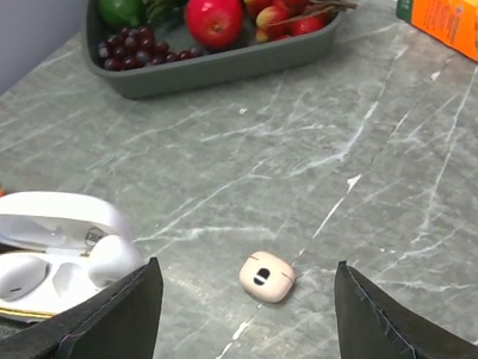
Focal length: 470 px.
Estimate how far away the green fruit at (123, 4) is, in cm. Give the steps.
Actual size ≈ 6.4 cm
Endpoints: (98, 7), (142, 2)
Size in pixels = sqrt((142 - 98)^2 + (7 - 2)^2) = 44 px
Distance = focal length * actual size / size in pixels = 470 * 6.4 / 44 = 68.4 cm
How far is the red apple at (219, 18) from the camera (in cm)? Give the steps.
Actual size ≈ 7.8 cm
Endpoints: (185, 18), (243, 18)
Size in pixels = 243 - 185 = 58 px
Distance = focal length * actual size / size in pixels = 470 * 7.8 / 58 = 63.2 cm
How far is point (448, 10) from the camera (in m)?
0.588
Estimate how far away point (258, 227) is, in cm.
52.6
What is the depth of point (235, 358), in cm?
45.7
